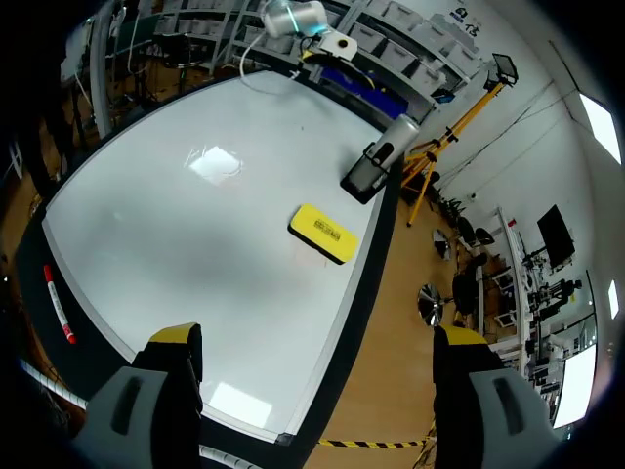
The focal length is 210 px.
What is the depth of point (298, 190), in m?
0.369
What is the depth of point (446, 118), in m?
1.651
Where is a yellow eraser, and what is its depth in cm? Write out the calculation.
Position in the image: (322, 234)
Edge pixels: (294, 213), (354, 255)
Apparent size = √((354 - 294)² + (255 - 213)²) = 73 px
Actual size ≈ 11.5 cm
Depth = focal length × actual size / apparent size = 210 × 11.5 / 73 = 33.1 cm
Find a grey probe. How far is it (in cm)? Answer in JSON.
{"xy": [391, 142], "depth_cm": 31.9}
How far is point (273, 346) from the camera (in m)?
0.234
